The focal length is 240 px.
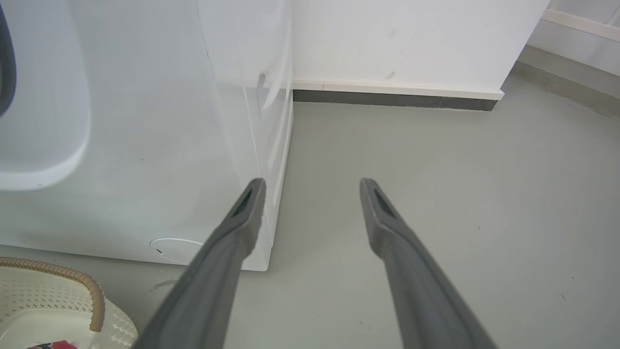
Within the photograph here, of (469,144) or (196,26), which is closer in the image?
(196,26)

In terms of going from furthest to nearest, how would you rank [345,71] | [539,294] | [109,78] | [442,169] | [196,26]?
1. [345,71]
2. [442,169]
3. [539,294]
4. [109,78]
5. [196,26]

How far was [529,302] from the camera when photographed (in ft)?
1.336

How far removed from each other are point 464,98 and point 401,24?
33.8 centimetres

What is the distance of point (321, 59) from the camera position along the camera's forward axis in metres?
0.735

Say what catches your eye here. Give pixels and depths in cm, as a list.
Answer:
- washing machine [145, 145]: 19.4 cm

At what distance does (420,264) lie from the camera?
0.071 m

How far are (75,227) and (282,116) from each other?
38.5 cm

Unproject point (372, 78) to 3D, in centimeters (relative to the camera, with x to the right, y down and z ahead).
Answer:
(20.7, -29.9, 76.4)

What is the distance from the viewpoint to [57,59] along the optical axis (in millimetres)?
163

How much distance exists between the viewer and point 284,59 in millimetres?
495

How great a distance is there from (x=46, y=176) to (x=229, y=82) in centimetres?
25.0

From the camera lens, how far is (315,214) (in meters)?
0.527

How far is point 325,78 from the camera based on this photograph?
0.779m

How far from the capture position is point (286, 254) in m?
0.464

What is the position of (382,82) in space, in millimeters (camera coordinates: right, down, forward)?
(241, -288, 768)

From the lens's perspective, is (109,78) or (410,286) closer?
(410,286)

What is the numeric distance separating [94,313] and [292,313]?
265 millimetres
